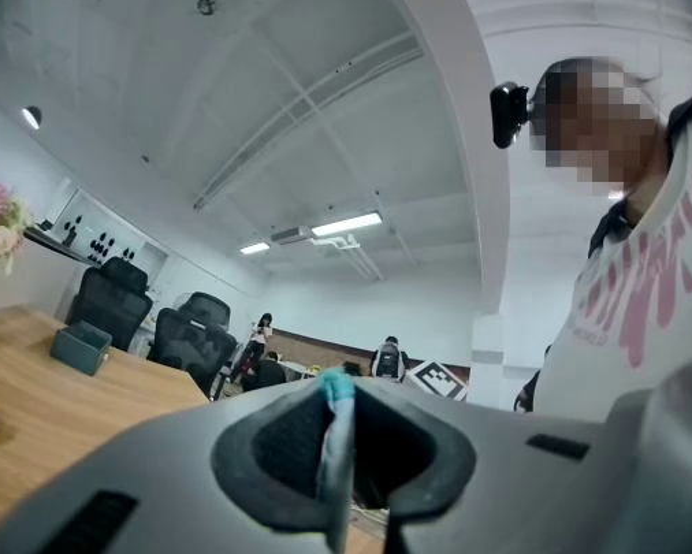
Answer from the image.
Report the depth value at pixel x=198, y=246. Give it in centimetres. Approximately 452.7cm
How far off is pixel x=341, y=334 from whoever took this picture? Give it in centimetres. Approximately 387.3cm
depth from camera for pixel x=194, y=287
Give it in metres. Approximately 4.424m
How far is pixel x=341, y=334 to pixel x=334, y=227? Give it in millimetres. Approximately 2034mm
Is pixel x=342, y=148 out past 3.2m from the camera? Nope
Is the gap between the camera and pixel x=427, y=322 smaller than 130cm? Nope
